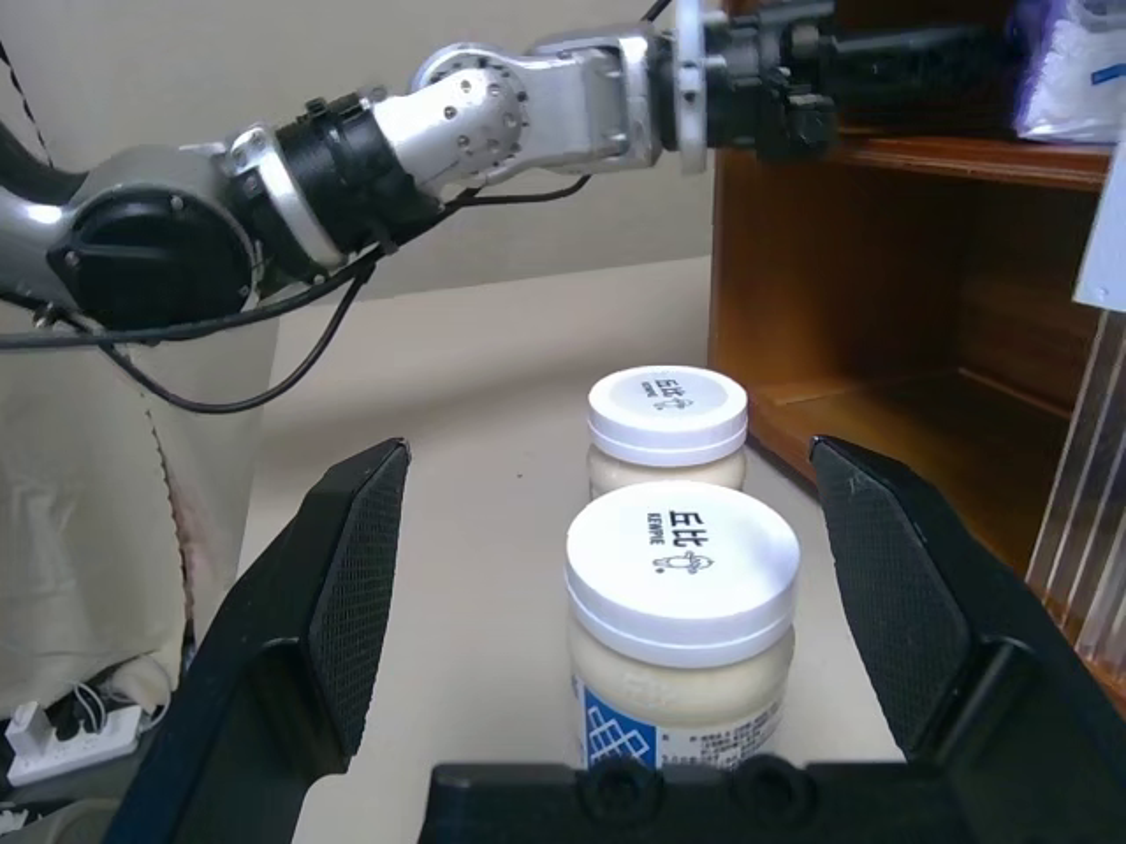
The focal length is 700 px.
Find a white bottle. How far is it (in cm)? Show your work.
Pixel: (681, 567)
Edges: (570, 625), (790, 625)
Span in pixels = 790 - 570 = 220 px
True span ~ 5.1 cm
Distance = focal length * true span / span in pixels = 700 * 5.1 / 220 = 16.2 cm
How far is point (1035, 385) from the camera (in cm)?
38.1
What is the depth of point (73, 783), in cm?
106.5
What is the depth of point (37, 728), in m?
1.084
